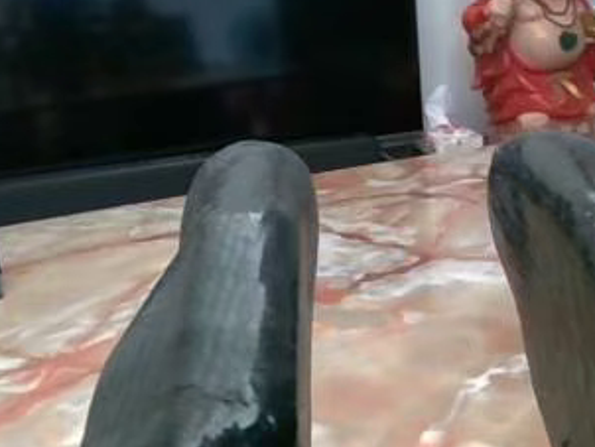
I need to know: is the spot at x=341, y=318 nearer the camera than the spot at x=532, y=186 is?
no
Please tell me the depth of the spot at x=444, y=148 as seen from the camera. (Unit: centimetres) A rough figure will do. Reply in plain English.
Roughly 158 centimeters.
What's the distance to the spot at x=351, y=363 from the camera position in centimetres? A rough figure will do. Reply in plain English.
Roughly 51 centimeters from the viewpoint.
Is the spot at x=467, y=176 nearer than 60 centimeters to the camera or not?
no
what is distance between the spot at x=341, y=318 and the spot at x=207, y=306
(Unit: centimetres) A rough figure will do. Reply in plain English.
My estimate is 52 centimeters.
How far from the camera would you say the spot at x=207, y=306 is in centimetres? A rough figure will do. Reply in plain English.
The spot at x=207, y=306 sits about 6 centimeters away.
What's the camera depth reading for the spot at x=590, y=233 in centimetres? A rough figure will do. Reply in plain English.
About 7 centimeters from the camera.
